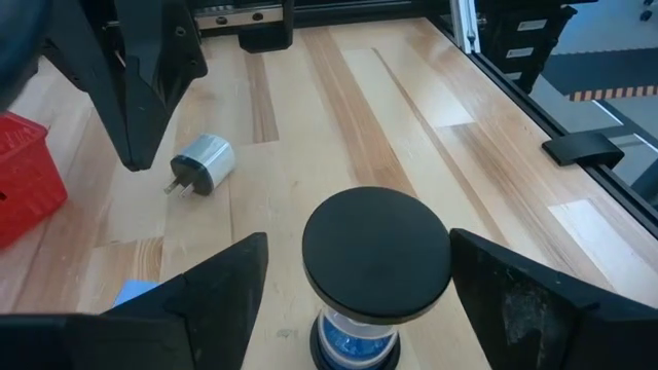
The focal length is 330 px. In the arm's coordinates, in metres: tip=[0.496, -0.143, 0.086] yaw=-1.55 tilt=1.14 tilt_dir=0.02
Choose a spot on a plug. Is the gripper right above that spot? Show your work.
Plug: at (202, 163)
Where the gripper would land: (362, 246)
Offset right in the image ≈ -0.098 m
Offset up in the image ≈ 0.105 m
Image right, in the arm's axes = (cos(yaw), sin(yaw)) = (cos(-1.55), sin(-1.55)) = (0.021, -1.000)
Image up, in the arm's axes = (-sin(yaw), cos(yaw)) = (1.000, 0.021)
Move = offset right * image right + offset up * image up = -0.098 * (0.021, -1.000) + 0.105 * (1.000, 0.021) = (0.103, 0.100) m
Goal = tip + move = (0.496, -0.143) + (0.103, 0.100) = (0.599, -0.043) m
Distance to move = sqrt(0.103^2 + 0.100^2) = 0.144 m
Lined up (within 0.02 m)? 0.144 >= 0.02, so no
